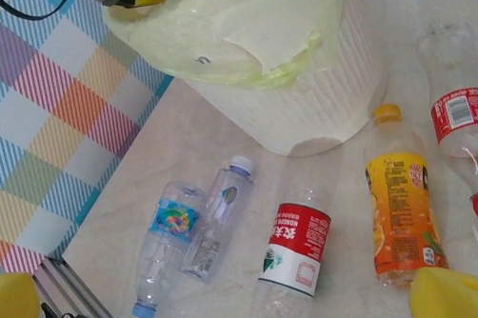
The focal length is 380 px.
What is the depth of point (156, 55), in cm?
36.4
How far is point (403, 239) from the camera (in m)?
0.343
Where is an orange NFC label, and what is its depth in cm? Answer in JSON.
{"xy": [406, 235], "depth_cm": 34.3}
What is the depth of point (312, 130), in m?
0.471
